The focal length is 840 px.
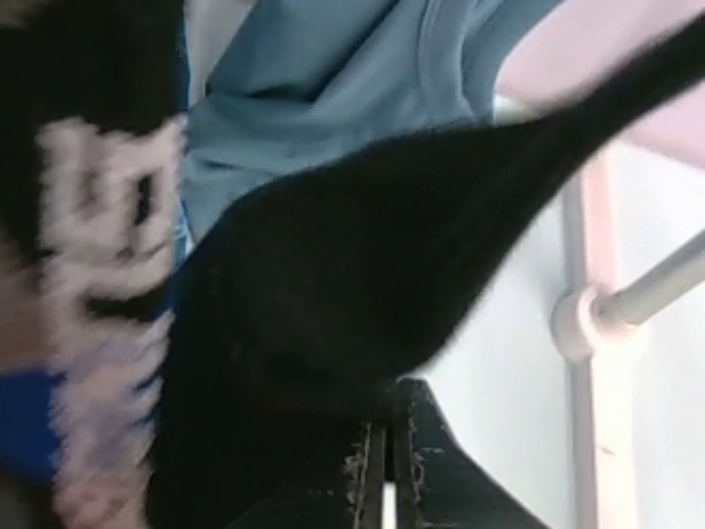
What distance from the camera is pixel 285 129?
16.74 inches

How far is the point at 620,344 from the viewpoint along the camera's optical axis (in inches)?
20.82

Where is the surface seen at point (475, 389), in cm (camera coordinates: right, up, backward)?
(7.4, -7.5, -49.8)

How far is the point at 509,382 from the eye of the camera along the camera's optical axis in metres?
0.51

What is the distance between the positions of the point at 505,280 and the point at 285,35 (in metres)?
0.24

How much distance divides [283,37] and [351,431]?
0.994 ft

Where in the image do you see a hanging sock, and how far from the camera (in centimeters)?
[394,254], 13.2 centimeters

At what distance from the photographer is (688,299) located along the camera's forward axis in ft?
2.01

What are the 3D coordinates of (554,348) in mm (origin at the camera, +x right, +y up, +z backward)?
(132, -55, -538)

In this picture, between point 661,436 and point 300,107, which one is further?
point 661,436

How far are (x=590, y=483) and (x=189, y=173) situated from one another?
0.956 feet

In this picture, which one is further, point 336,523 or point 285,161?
point 285,161

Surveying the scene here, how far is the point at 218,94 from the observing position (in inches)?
18.05

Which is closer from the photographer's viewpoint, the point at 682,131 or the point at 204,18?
the point at 204,18

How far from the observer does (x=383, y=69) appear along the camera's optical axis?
38.0 centimetres

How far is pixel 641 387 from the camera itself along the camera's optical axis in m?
0.55

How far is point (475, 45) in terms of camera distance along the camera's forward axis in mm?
375
